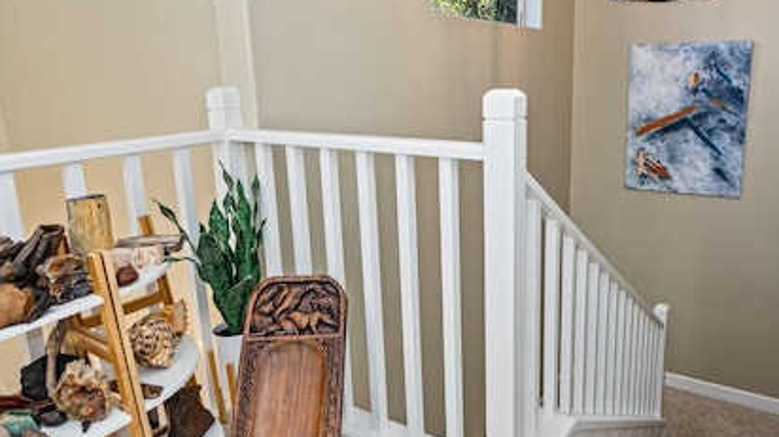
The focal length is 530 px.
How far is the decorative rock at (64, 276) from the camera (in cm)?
112.9
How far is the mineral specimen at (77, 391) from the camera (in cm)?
116.8
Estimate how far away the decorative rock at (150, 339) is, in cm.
139.9
